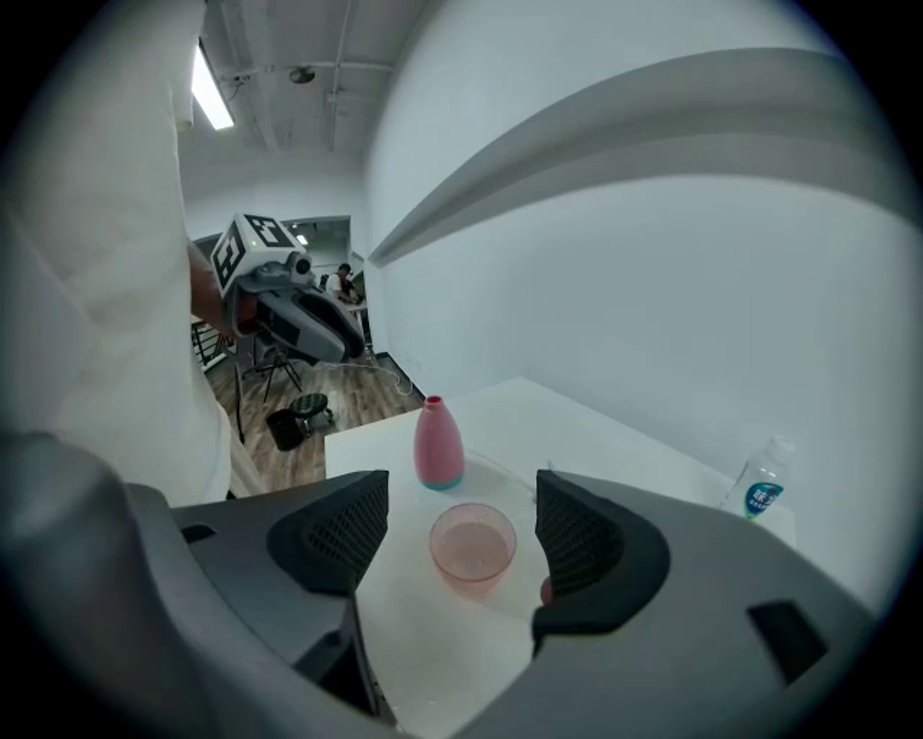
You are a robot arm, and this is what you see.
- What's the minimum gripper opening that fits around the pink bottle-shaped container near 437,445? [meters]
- 0.073 m.
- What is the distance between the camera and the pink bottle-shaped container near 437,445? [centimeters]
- 30.5 cm.
